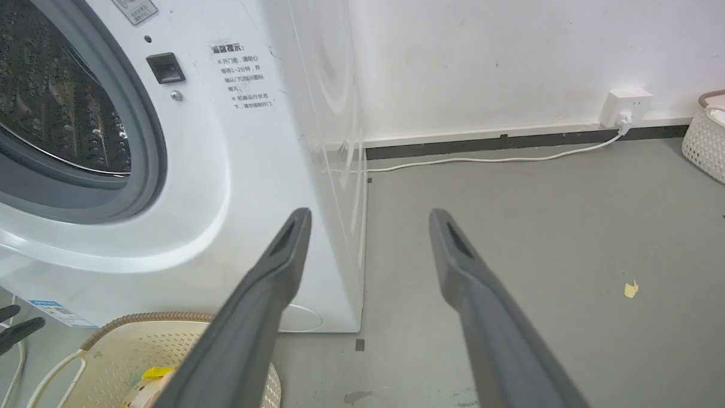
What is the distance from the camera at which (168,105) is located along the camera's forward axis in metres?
0.267

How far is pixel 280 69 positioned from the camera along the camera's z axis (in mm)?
225

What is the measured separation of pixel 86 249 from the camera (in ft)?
1.334

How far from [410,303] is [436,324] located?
0.203 feet

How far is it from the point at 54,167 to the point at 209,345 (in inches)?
21.53

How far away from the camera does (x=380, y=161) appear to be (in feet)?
2.839

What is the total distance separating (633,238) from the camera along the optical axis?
604 mm

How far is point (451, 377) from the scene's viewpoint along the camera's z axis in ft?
1.520

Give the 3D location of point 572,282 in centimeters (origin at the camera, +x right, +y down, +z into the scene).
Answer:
(40.7, 15.2, 55.1)

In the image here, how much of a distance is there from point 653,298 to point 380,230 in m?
0.539

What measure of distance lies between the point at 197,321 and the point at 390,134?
2.079 ft

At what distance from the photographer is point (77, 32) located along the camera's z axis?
0.227 meters

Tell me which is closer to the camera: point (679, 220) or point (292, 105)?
point (292, 105)

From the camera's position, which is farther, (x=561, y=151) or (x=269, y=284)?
(x=561, y=151)

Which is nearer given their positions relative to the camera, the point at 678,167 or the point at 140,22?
the point at 140,22

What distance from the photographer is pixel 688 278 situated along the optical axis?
52.9 centimetres

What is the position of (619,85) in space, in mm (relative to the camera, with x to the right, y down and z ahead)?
(643, -298, 735)

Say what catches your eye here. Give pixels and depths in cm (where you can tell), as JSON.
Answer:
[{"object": "socket", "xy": [625, 104], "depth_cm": 76.2}, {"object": "white cable", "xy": [491, 160]}, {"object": "basket", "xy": [142, 316], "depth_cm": 43.3}]
